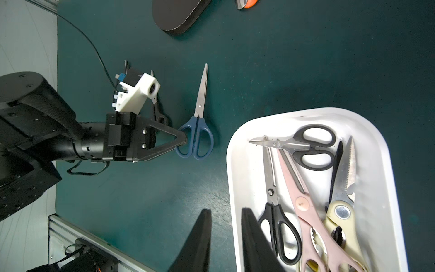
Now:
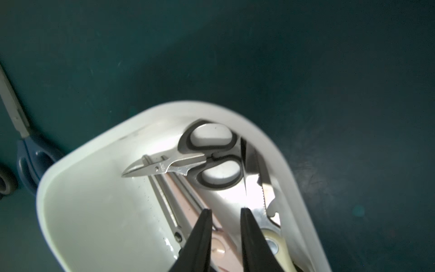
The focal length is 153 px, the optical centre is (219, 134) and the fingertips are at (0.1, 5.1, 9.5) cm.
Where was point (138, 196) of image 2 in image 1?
[248, 159]
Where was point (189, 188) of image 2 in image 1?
[292, 162]
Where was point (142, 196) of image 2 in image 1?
[250, 160]
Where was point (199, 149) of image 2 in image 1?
[307, 141]
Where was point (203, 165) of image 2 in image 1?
[307, 151]
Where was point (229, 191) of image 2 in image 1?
[317, 173]
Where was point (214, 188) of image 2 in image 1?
[308, 168]
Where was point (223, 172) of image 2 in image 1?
[317, 160]
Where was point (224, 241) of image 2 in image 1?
[310, 200]
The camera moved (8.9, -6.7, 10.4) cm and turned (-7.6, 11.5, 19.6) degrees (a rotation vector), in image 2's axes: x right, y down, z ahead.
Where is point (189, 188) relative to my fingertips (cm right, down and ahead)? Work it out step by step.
In image 1: (292, 162)
Lens distortion: small
With the camera's turn undone = (292, 162) rotated by (7.6, -11.5, -19.6) degrees = (259, 121)
Shift in x = 259 - 189 = 70 px
Pixels from centre = 259 - 219 = 40 px
Depth = (focal length * move right - pixels from centre * move ahead) / shift = (153 * 8.9 - 40 * 10.4) / 70 = (1361.7 - 416) / 70 = 945.7 / 70 = 13.5 cm
Right of the camera ~ -2.7 cm
Down from the camera ~ 4.5 cm
Offset = (right, down, depth) - fingertips = (-2.7, 4.5, 13.5) - (0.1, 5.1, 9.5) = (-2.8, -0.6, 4.0) cm
Between the fingers? no
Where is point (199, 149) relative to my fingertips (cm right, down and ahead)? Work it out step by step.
In image 1: (307, 141)
Lens distortion: small
With the camera's turn undone = (307, 141) rotated by (7.6, -11.5, -19.6) degrees = (266, 98)
Shift in x = 266 - 199 = 67 px
Pixels from centre = 266 - 219 = 47 px
Depth = (focal length * move right - pixels from centre * move ahead) / shift = (153 * 8.9 - 47 * 10.4) / 67 = (1361.7 - 488.8) / 67 = 872.9 / 67 = 13.0 cm
Right of the camera = (x - centre x) * depth / focal length = (199 - 219) * 13.0 / 153 = -1.7 cm
Down from the camera = (y - centre y) * depth / focal length = (149 - 134) * 13.0 / 153 = 1.3 cm
Offset = (right, down, depth) - fingertips = (-1.7, 1.3, 13.0) - (0.1, 5.1, 9.5) = (-1.8, -3.8, 3.5) cm
Between the fingers? no
